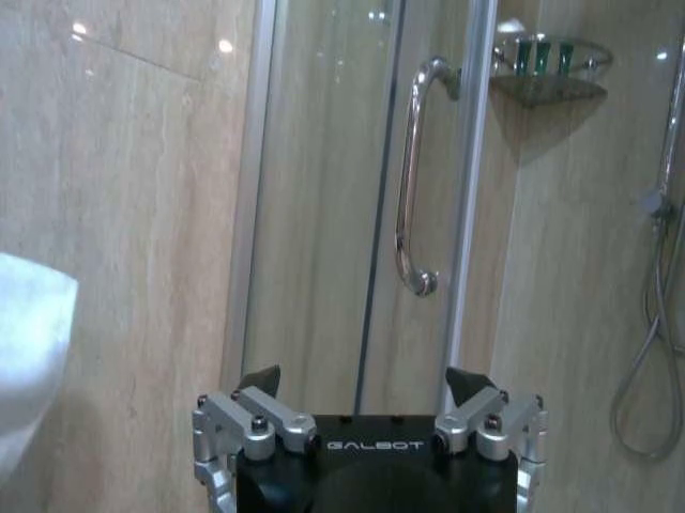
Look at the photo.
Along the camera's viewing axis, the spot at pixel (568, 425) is 91 cm out.
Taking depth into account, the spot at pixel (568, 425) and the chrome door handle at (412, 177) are 90 cm apart.
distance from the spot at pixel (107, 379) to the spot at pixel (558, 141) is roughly 114 cm
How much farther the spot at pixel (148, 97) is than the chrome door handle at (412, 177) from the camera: 25 cm.
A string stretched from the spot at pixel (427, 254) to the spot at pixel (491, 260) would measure 85 cm.
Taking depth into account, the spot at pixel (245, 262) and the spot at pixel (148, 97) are 24 cm apart.
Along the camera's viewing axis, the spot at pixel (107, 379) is 55 cm out.
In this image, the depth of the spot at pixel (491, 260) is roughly 106 cm.
